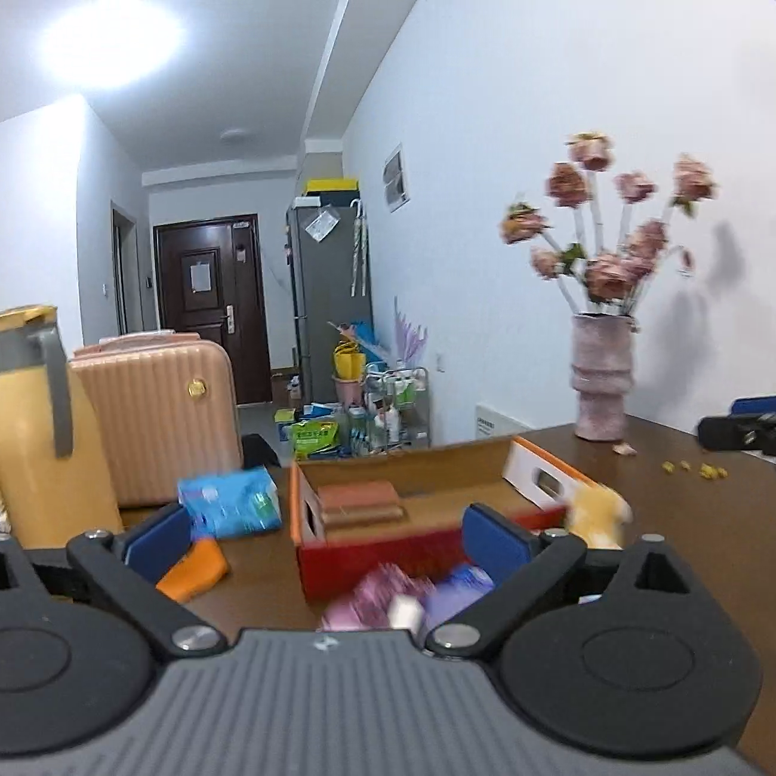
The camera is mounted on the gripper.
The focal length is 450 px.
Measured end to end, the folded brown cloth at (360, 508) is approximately 99 mm.
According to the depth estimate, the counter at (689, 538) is 373 mm from the camera.
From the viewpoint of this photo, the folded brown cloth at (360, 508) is 529 mm away.
